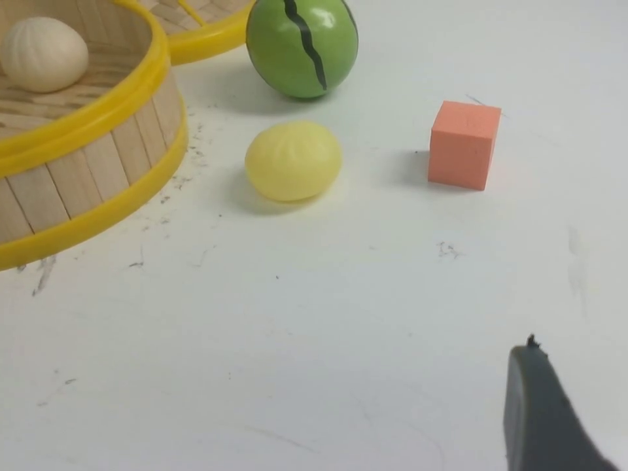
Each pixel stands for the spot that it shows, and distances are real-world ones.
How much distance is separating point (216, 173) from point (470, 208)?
0.505 feet

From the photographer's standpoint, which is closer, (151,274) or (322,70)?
(151,274)

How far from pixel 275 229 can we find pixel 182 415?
116 mm

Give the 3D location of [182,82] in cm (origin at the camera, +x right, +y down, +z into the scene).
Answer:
(-9.8, -11.5, 45.9)

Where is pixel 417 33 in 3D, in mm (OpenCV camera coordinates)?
(86, -170, 496)

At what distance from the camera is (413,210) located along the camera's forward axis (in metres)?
0.327

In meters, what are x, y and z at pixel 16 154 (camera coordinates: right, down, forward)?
(-0.136, -0.037, 0.286)

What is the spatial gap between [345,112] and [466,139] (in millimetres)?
115

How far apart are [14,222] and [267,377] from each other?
0.499ft

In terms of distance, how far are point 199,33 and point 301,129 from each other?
0.646 ft

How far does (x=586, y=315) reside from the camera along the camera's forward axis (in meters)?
0.261

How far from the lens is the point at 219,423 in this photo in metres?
0.239

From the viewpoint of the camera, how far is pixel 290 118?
41.0cm

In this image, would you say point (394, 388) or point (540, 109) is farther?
point (540, 109)

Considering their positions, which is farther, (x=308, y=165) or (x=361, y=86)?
(x=361, y=86)

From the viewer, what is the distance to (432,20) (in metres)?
0.513

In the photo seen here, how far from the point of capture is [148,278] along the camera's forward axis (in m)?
0.305

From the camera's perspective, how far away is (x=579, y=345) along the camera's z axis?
0.250 meters

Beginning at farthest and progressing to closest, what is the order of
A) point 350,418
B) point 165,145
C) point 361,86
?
point 361,86
point 165,145
point 350,418

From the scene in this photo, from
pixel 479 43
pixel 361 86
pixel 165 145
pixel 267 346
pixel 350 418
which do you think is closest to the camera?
pixel 350 418

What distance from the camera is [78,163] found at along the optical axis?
12.10 inches

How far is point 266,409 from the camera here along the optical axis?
0.795ft

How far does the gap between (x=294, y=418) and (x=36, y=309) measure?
0.142 metres
